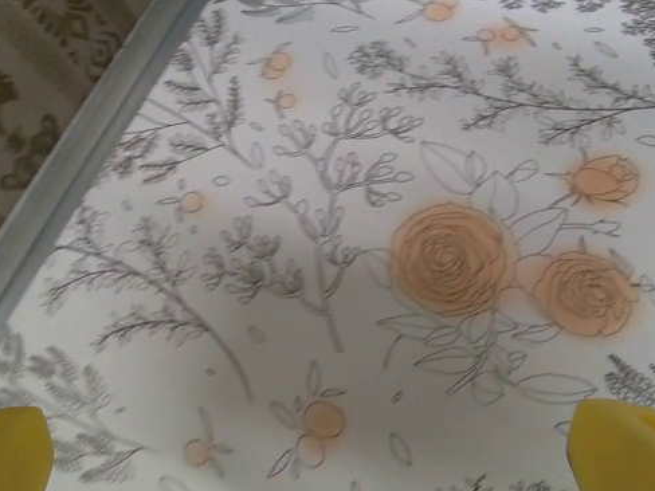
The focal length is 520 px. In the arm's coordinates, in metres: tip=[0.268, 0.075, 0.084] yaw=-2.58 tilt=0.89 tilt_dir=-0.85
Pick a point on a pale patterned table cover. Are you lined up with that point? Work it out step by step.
Pale patterned table cover: at (403, 217)
Spot straight below the gripper: (354, 443)
Error right in the image ≈ 0.022 m
Error up in the image ≈ 0.072 m
Image right, in the arm's axes = (cos(yaw), sin(yaw)) = (cos(-2.58), sin(-2.58)) = (-0.846, -0.533)
Image up, in the arm's axes = (-sin(yaw), cos(yaw)) = (0.533, -0.846)
Move = error right × image right + error up × image up = 0.022 × (-0.846, -0.533) + 0.072 × (0.533, -0.846) = (0.020, -0.073) m
Goal = tip + move = (0.268, 0.075) + (0.020, -0.073) = (0.288, 0.002) m
Distance to move = √(0.020² + (-0.073)²) = 0.076 m
Lined up (within 0.02 m)? 0.076 ≥ 0.02, so no
